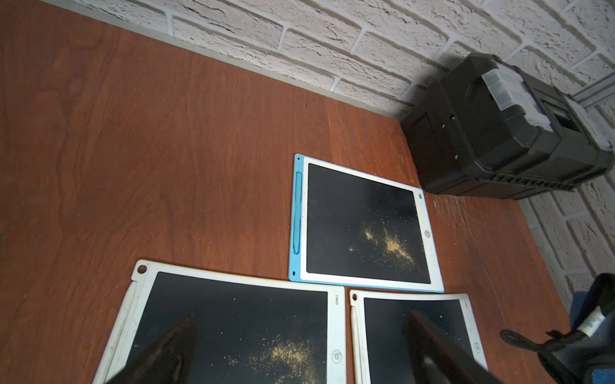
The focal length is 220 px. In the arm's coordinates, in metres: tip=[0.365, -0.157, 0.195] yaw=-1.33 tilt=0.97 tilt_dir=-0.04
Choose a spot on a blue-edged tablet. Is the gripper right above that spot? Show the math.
Blue-edged tablet: pixel (362, 236)
Going straight down, the gripper lands at: (241, 312)
Gap right in the picture: about 0.176 m
Gap up in the picture: about 0.102 m
Picture right, in the arm's axes = (cos(yaw), sin(yaw)) = (cos(-1.33), sin(-1.33)) = (0.238, -0.971)
Picture up, in the arm's axes = (-sin(yaw), cos(yaw)) = (0.971, 0.238)
Move = gap right * picture right + gap up * picture up = 0.176 * (0.238, -0.971) + 0.102 * (0.971, 0.238) = (0.141, -0.147) m
New position = tip + move = (0.365, -0.157) + (0.141, -0.147) = (0.506, -0.304) m
Length of the move = sqrt(0.141^2 + (-0.147)^2) = 0.204 m
Lined up (within 0.02 m)? 0.204 >= 0.02, so no
